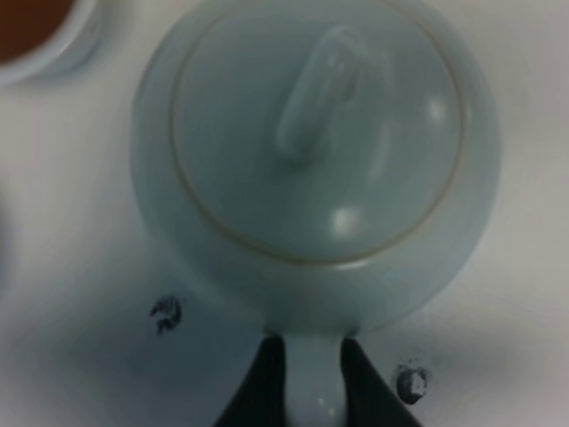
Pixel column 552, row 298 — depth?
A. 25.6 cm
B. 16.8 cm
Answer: B
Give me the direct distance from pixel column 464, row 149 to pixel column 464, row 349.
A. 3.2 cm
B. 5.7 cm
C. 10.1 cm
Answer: B
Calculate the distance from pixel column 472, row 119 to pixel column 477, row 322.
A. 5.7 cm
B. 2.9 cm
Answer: A
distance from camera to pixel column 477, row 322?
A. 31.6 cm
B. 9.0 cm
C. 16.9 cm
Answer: C
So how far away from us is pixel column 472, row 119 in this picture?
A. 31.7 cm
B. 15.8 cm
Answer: B
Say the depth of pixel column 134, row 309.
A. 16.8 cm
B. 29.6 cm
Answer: A
